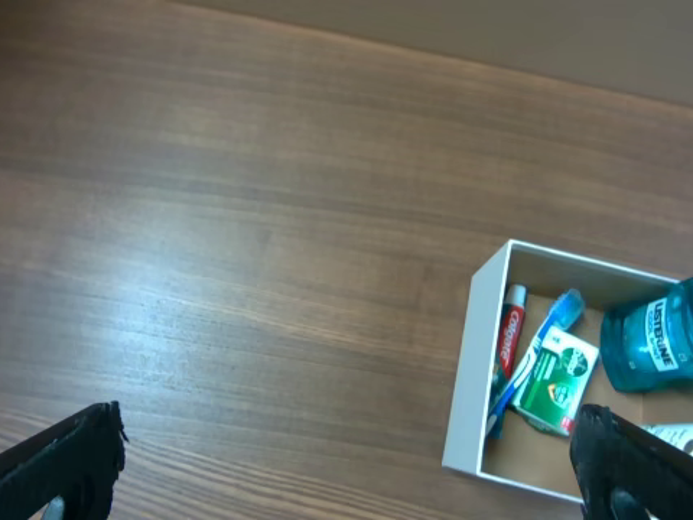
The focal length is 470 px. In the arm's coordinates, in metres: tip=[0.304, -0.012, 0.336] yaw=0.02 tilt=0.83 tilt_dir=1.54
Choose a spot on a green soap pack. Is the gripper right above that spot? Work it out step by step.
Green soap pack: pixel (549, 396)
Going straight down, the gripper lands at: (328, 440)
Gap right in the image ≈ 0.196 m
Gap up in the image ≈ 0.037 m
Image right, in the arm's axes = (cos(yaw), sin(yaw)) = (cos(0.02), sin(0.02)) = (1.000, 0.020)
Image up, in the arm's axes = (-sin(yaw), cos(yaw)) = (-0.020, 1.000)
Move = gap right * image right + gap up * image up = 0.196 * (1.000, 0.020) + 0.037 * (-0.020, 1.000) = (0.195, 0.041) m
Target = tip + move = (0.304, -0.012) + (0.195, 0.041) = (0.499, 0.029) m
Distance to move = sqrt(0.195^2 + 0.041^2) = 0.199 m
Lined up (within 0.02 m)? 0.199 >= 0.02, so no
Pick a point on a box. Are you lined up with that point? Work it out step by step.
Box: pixel (524, 461)
Going straight down, the gripper lands at: (328, 440)
Gap right in the image ≈ 0.179 m
Gap up in the image ≈ -0.018 m
Image right, in the arm's axes = (cos(yaw), sin(yaw)) = (cos(0.02), sin(0.02)) = (1.000, 0.020)
Image up, in the arm's axes = (-sin(yaw), cos(yaw)) = (-0.020, 1.000)
Move = gap right * image right + gap up * image up = 0.179 * (1.000, 0.020) + (-0.018) * (-0.020, 1.000) = (0.179, -0.014) m
Target = tip + move = (0.304, -0.012) + (0.179, -0.014) = (0.483, -0.026) m
Distance to move = sqrt(0.179^2 + (-0.014)^2) = 0.180 m
Lined up (within 0.02 m)? 0.180 >= 0.02, so no
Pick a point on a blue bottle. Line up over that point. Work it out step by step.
Blue bottle: pixel (674, 338)
Going straight down, the gripper lands at: (328, 440)
Gap right in the image ≈ 0.268 m
Gap up in the image ≈ 0.075 m
Image right, in the arm's axes = (cos(yaw), sin(yaw)) = (cos(0.02), sin(0.02)) = (1.000, 0.020)
Image up, in the arm's axes = (-sin(yaw), cos(yaw)) = (-0.020, 1.000)
Move = gap right * image right + gap up * image up = 0.268 * (1.000, 0.020) + 0.075 * (-0.020, 1.000) = (0.267, 0.080) m
Target = tip + move = (0.304, -0.012) + (0.267, 0.080) = (0.571, 0.068) m
Distance to move = sqrt(0.267^2 + 0.080^2) = 0.279 m
Lined up to begin with (within 0.02 m)? 0.279 >= 0.02, so no
